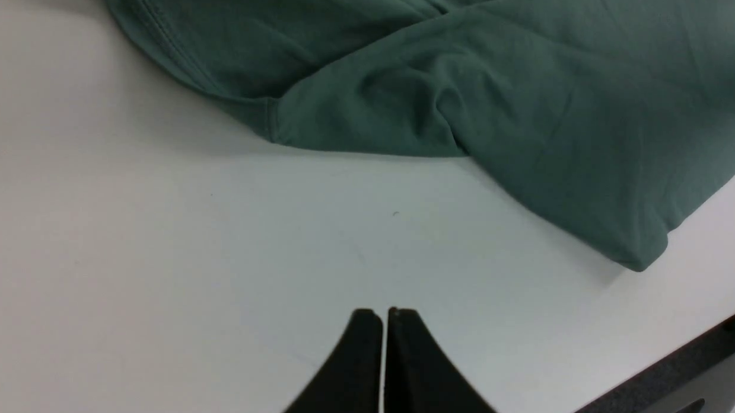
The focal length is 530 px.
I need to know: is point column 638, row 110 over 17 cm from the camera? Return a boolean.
true
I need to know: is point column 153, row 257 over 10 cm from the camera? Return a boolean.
true
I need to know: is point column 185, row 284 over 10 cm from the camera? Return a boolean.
true
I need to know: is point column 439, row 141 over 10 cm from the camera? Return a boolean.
true
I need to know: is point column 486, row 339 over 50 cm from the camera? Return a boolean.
false
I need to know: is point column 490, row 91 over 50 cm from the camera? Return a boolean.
false
